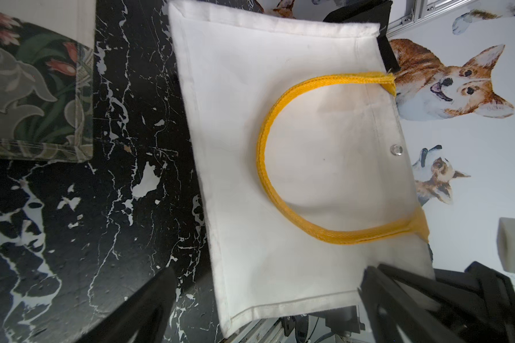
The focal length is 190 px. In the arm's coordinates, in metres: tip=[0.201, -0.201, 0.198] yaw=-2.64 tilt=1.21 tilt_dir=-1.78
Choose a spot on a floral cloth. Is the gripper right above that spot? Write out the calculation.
Floral cloth: pixel (46, 62)
Spot straight below the gripper: (104, 257)
Gap right in the picture ≈ -0.077 m
Gap up in the picture ≈ 0.146 m
Picture right, in the arm's axes = (cos(yaw), sin(yaw)) = (cos(-2.64), sin(-2.64)) = (-0.877, -0.481)
Picture up, in the arm's axes = (-sin(yaw), cos(yaw)) = (0.481, -0.877)
Move = gap right * picture right + gap up * picture up = -0.077 * (-0.877, -0.481) + 0.146 * (0.481, -0.877) = (0.138, -0.091) m
Target = tip + move = (0.201, -0.201) + (0.138, -0.091) = (0.339, -0.292) m
Length of the move = sqrt(0.138^2 + (-0.091)^2) = 0.165 m
Lined up (within 0.02 m)? 0.165 >= 0.02, so no
